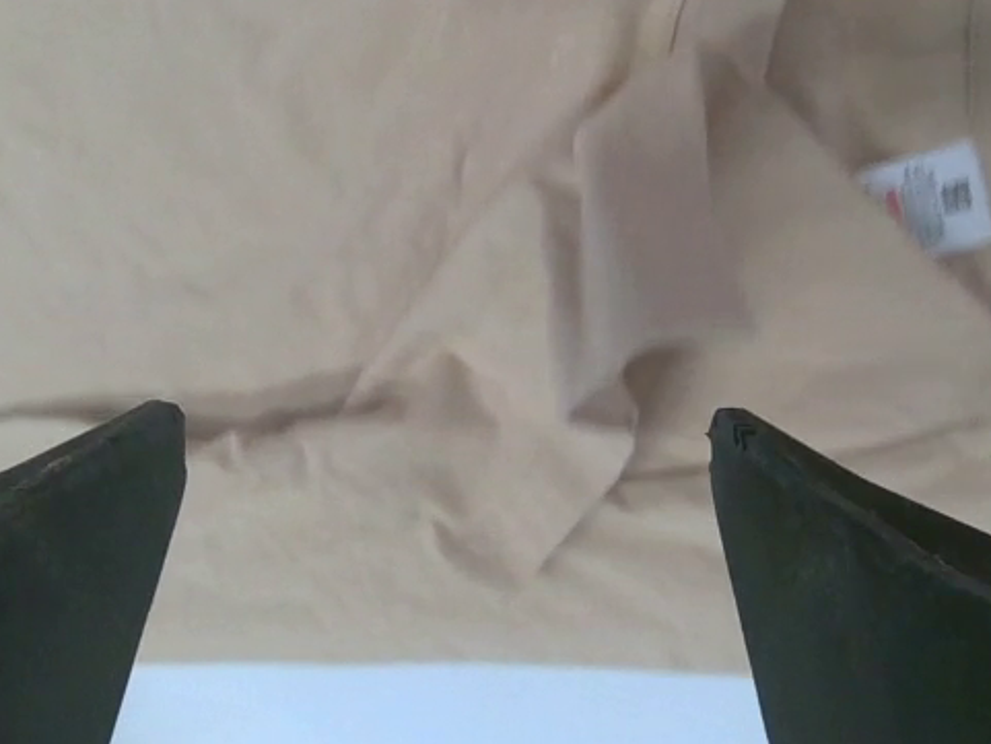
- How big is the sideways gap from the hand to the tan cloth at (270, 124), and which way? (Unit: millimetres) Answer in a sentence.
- To line the gripper up with the tan cloth at (270, 124), it needs to move 56mm to the left.
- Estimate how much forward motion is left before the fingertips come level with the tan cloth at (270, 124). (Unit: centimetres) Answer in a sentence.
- Depth-wise, along the approach, the tan cloth at (270, 124) lies in front of the fingers by 13.0cm.
